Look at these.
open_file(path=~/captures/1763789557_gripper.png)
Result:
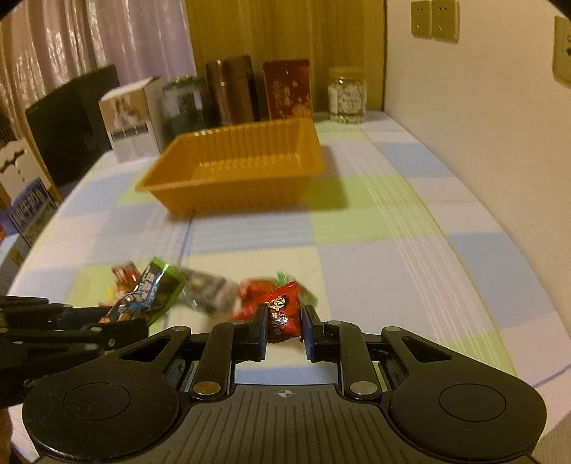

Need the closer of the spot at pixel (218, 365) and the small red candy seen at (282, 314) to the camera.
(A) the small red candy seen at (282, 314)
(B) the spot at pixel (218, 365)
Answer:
(B) the spot at pixel (218, 365)
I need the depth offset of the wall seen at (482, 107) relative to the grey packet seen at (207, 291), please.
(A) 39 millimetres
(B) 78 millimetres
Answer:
(A) 39 millimetres
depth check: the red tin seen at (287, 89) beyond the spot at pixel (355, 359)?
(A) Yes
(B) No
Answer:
(A) Yes
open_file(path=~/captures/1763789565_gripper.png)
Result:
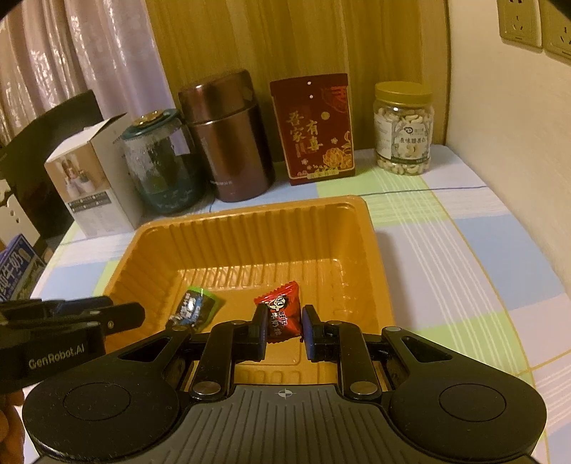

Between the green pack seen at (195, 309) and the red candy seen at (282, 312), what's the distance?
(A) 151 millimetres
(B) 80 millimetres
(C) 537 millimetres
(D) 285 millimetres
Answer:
(A) 151 millimetres
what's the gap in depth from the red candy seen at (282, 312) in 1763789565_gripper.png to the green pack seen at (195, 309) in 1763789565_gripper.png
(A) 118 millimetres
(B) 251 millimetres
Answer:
(A) 118 millimetres
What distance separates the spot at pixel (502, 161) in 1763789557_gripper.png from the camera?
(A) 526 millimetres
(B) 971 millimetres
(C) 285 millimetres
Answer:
(C) 285 millimetres
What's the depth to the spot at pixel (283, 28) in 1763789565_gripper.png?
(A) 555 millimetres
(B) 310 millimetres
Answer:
(B) 310 millimetres
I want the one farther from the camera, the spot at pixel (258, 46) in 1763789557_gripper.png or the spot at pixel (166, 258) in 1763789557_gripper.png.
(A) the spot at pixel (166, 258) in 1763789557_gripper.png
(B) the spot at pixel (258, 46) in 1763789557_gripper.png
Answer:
(B) the spot at pixel (258, 46) in 1763789557_gripper.png
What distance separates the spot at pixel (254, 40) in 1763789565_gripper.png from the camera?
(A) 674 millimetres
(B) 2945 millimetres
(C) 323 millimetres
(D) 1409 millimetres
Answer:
(C) 323 millimetres
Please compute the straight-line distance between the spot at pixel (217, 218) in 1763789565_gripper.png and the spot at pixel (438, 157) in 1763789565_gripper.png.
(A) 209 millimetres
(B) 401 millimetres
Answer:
(B) 401 millimetres
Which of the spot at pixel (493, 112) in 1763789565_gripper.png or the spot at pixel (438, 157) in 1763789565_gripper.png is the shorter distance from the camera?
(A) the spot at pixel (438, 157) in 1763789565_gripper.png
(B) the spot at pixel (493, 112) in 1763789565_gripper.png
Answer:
(B) the spot at pixel (493, 112) in 1763789565_gripper.png
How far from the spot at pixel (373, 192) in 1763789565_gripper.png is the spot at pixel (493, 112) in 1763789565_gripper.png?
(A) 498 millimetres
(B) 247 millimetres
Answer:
(B) 247 millimetres
